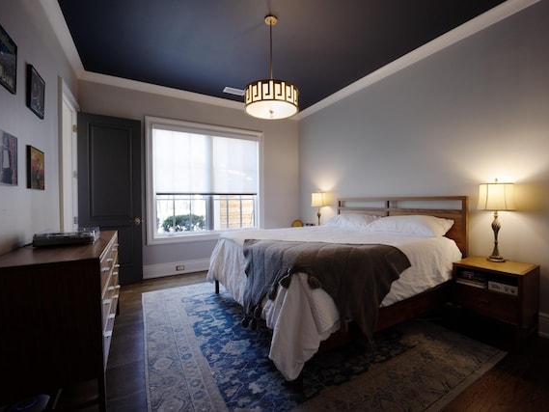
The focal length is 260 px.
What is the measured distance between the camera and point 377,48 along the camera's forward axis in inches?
115

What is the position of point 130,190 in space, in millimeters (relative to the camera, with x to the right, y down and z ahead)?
(-1981, -215, 3773)

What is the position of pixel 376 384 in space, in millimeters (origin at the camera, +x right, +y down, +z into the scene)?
(639, 1109, 1614)

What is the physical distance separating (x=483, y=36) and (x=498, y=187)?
1.50 meters

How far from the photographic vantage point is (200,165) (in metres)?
4.36

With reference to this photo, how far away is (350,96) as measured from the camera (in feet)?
13.2

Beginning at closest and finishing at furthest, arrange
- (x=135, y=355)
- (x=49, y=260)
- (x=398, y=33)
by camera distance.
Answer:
(x=49, y=260), (x=135, y=355), (x=398, y=33)

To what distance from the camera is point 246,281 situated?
87.3 inches

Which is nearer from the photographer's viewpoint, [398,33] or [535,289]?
[535,289]

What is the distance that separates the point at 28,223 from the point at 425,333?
3.16 m

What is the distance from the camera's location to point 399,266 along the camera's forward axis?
6.52ft

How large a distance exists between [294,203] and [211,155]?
1.82 meters

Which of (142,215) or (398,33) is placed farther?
(142,215)

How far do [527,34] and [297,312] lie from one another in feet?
9.83

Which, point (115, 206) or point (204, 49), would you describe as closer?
point (204, 49)

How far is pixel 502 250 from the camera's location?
2358mm

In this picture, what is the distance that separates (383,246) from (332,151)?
2.66m

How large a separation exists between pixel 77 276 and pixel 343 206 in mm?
3537

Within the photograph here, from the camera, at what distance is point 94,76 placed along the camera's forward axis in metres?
3.62

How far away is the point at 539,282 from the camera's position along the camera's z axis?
213 centimetres

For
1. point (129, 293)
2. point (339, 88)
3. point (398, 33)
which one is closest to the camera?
point (398, 33)

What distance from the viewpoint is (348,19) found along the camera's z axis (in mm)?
2453

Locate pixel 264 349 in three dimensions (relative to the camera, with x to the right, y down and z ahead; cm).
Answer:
(-7, 111, 205)
